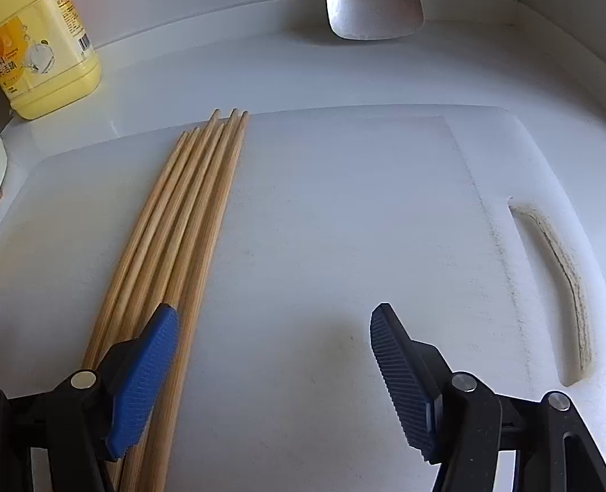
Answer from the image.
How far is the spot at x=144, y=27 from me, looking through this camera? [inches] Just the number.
13.4
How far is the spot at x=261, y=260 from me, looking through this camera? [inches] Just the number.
6.1
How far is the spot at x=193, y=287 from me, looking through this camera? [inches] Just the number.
5.8
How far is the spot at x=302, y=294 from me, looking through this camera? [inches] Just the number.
5.7
